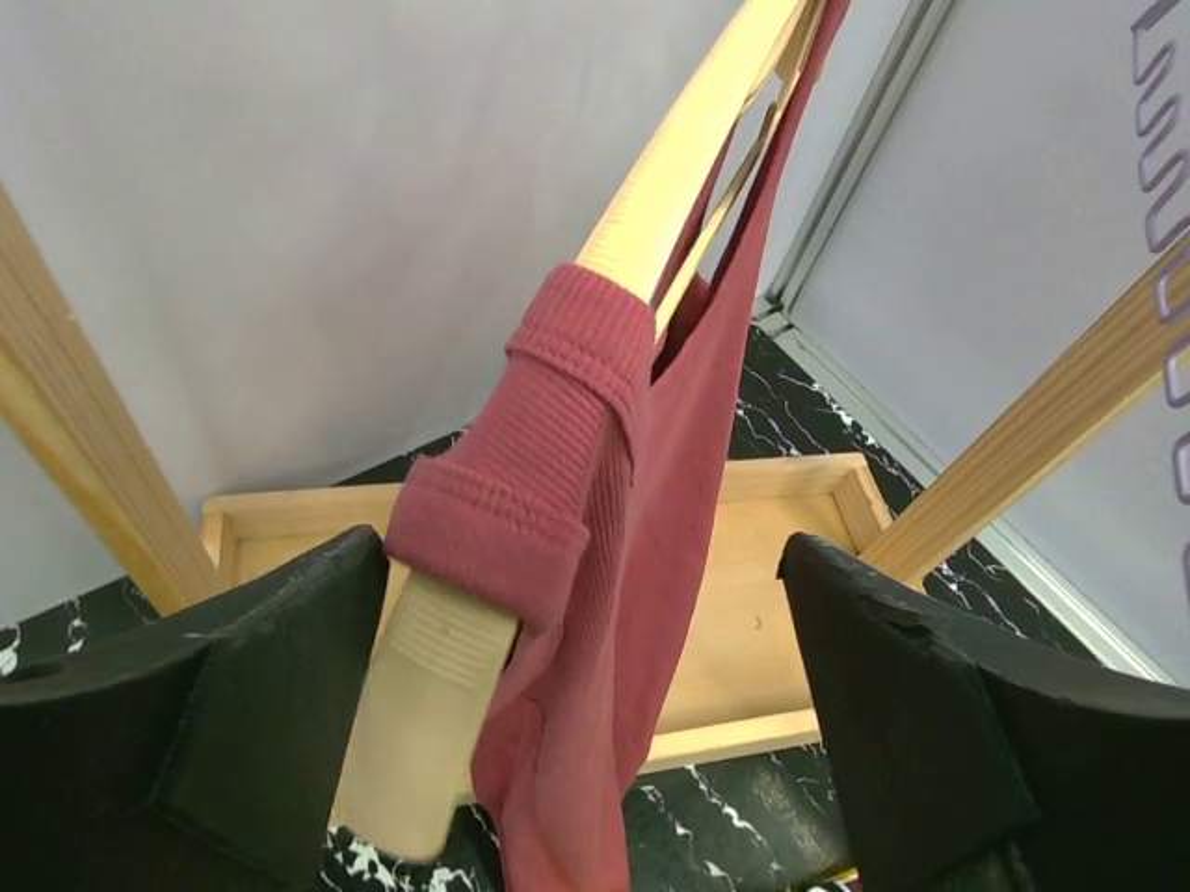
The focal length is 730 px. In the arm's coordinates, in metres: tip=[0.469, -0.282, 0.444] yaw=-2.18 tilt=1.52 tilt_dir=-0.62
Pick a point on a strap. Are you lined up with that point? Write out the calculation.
Strap: at (538, 465)
Where the gripper would land, going straight down: (588, 546)
Offset right in the image ≈ -0.014 m
Offset up in the image ≈ -0.003 m
Image right, in the arm's axes = (cos(yaw), sin(yaw)) = (cos(-2.18), sin(-2.18)) = (-0.572, -0.820)
Image up, in the arm's axes = (-sin(yaw), cos(yaw)) = (0.820, -0.572)
Move = offset right * image right + offset up * image up = -0.014 * (-0.572, -0.820) + (-0.003) * (0.820, -0.572) = (0.006, 0.013) m
New position = tip + move = (0.469, -0.282) + (0.006, 0.013) = (0.475, -0.269) m
Distance to move = sqrt(0.006^2 + 0.013^2) = 0.014 m
Lined up (within 0.02 m)? 0.014 < 0.02, so yes
